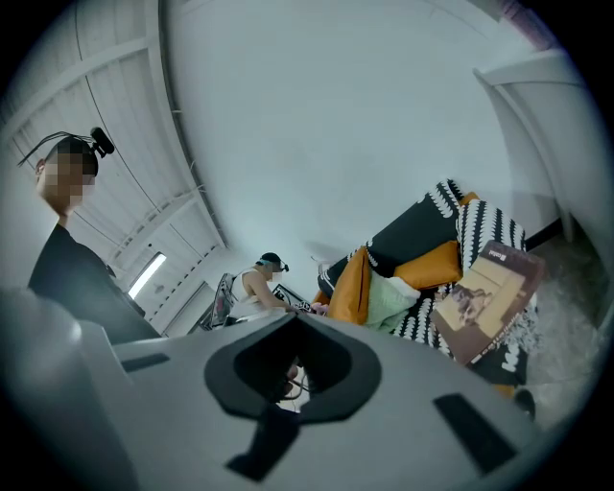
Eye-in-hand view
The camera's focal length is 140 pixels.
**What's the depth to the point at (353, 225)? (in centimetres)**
88.7 centimetres

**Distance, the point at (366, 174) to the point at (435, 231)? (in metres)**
0.404 metres

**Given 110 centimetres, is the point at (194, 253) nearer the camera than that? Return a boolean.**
false

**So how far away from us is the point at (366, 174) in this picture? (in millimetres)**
607 millimetres

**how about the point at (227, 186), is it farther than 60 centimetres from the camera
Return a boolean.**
true

